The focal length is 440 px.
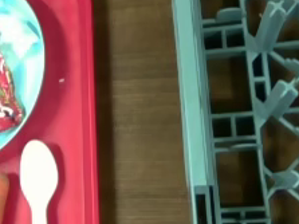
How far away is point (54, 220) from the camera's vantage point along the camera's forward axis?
1.181 ft

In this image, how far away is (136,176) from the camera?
36.2 centimetres

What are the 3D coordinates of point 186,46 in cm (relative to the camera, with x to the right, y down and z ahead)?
(2.2, -4.0, 27.0)

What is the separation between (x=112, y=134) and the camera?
14.58 inches

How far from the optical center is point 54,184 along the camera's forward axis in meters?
0.358

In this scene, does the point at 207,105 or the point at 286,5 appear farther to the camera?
the point at 286,5

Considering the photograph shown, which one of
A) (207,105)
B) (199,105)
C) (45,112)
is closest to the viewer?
(199,105)

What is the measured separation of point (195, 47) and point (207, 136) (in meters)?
0.058

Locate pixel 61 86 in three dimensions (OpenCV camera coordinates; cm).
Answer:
(-7.9, -2.3, 38.0)

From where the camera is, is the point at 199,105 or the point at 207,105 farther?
the point at 207,105

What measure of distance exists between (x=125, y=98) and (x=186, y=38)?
11.8 cm

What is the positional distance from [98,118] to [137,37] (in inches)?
3.14

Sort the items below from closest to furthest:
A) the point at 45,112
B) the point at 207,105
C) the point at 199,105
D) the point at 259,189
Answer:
1. the point at 199,105
2. the point at 207,105
3. the point at 259,189
4. the point at 45,112

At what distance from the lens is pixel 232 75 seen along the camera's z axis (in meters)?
0.360

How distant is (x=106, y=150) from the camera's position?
36.9cm

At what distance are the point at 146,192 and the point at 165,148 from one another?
3.9 centimetres

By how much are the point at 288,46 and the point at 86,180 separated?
0.193 m

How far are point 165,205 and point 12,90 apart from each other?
164 millimetres

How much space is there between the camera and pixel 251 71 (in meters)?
0.345

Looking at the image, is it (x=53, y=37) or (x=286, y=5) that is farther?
(x=53, y=37)

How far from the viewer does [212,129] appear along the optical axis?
0.333 meters

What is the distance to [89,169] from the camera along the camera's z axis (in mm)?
355

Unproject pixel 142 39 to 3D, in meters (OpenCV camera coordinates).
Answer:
(-0.007, -0.064, 0.381)
